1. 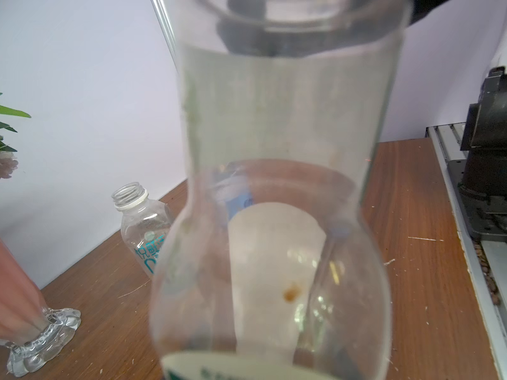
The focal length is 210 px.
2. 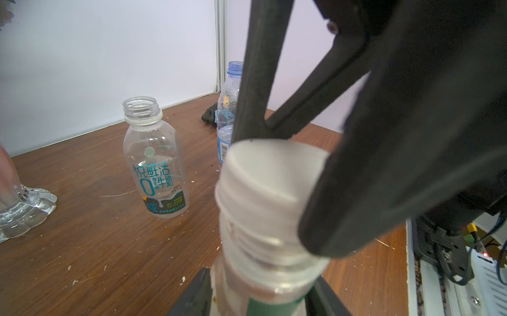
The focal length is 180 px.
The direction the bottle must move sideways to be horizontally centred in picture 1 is right.
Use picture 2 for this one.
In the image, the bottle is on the left.
